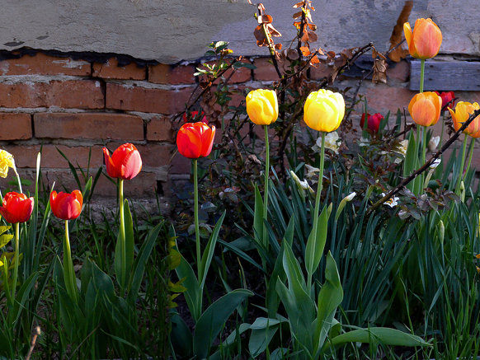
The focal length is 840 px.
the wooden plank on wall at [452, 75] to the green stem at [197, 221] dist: 1.07m
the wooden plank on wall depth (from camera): 2.07m
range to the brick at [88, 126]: 2.04m
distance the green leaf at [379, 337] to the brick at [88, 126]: 0.97m
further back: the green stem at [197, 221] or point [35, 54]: point [35, 54]
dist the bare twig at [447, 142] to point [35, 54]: 0.99m
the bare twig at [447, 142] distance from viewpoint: 1.43m
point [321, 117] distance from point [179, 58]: 0.86m
